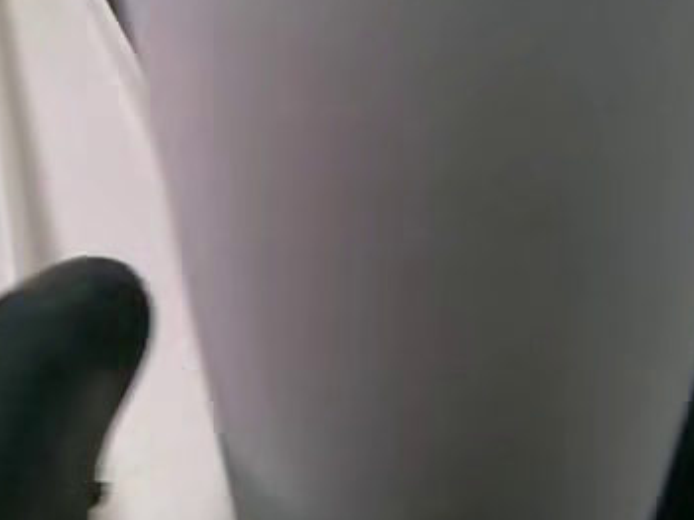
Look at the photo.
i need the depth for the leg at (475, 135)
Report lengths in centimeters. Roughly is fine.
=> 5 cm
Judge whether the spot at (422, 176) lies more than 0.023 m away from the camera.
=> yes
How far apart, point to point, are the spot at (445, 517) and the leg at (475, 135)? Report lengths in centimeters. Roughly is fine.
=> 3 cm
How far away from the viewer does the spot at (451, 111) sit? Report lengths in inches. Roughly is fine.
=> 2 in
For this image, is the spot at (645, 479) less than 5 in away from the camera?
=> yes
